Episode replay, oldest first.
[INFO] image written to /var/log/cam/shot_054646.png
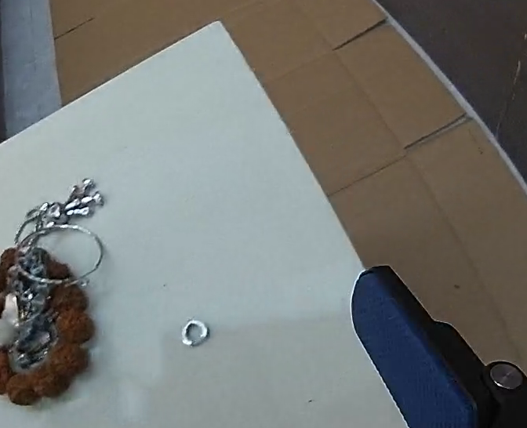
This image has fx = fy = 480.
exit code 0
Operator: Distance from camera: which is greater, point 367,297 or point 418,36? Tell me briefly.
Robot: Looks like point 418,36.
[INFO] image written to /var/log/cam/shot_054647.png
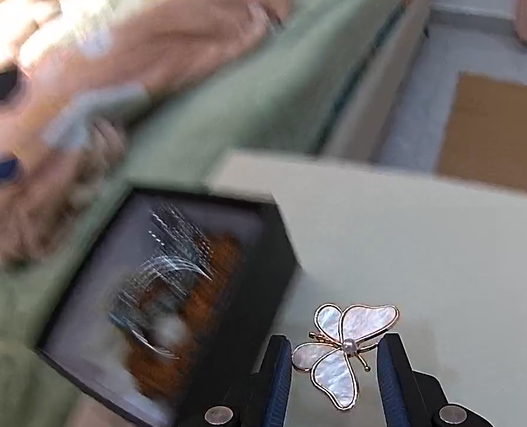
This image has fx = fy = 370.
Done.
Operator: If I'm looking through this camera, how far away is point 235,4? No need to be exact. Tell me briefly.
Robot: 49 cm, roughly.
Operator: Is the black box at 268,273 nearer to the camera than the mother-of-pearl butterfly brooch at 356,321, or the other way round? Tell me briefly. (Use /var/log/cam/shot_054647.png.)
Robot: The mother-of-pearl butterfly brooch, I think.
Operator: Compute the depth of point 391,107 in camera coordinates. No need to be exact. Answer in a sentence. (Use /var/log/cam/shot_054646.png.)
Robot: I'd estimate 79 cm.
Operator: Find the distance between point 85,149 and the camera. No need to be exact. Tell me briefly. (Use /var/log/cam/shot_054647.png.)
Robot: 34 cm, roughly.
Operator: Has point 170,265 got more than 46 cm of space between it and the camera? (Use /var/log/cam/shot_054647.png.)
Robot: no
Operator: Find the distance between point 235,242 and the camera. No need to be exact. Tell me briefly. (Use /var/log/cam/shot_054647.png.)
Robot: Estimated at 21 cm.
